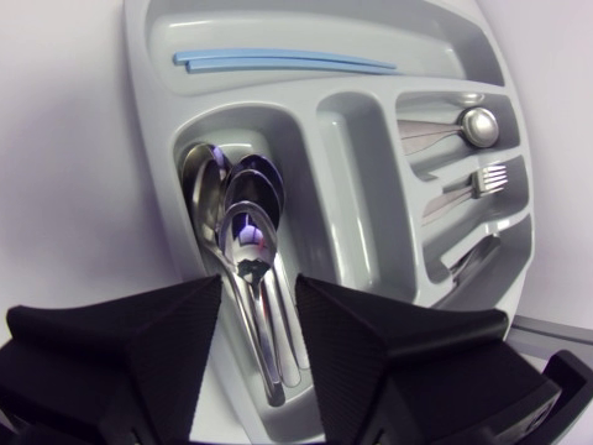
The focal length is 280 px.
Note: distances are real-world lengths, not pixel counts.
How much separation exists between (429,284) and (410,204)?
52mm

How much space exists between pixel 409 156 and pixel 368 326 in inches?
6.95

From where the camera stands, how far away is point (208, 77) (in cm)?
13.5

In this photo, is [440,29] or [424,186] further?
[440,29]

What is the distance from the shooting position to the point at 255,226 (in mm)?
134

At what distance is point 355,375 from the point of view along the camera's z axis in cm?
7.2

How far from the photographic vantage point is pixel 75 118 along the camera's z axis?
0.105 m

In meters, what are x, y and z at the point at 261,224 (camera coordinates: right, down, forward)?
(-0.017, 0.001, 0.136)

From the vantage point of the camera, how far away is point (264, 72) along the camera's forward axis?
5.94 inches

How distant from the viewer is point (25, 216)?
94 mm

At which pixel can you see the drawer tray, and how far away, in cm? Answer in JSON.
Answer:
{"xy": [247, 95], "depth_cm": 11.0}

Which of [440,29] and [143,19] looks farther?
[440,29]

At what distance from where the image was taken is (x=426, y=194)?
0.495 ft

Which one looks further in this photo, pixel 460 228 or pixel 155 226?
pixel 460 228

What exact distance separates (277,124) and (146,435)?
0.133 metres

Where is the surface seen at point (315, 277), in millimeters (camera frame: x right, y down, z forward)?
(10, 29, 146)

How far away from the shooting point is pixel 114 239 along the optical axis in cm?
11.9

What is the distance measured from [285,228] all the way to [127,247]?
84 mm
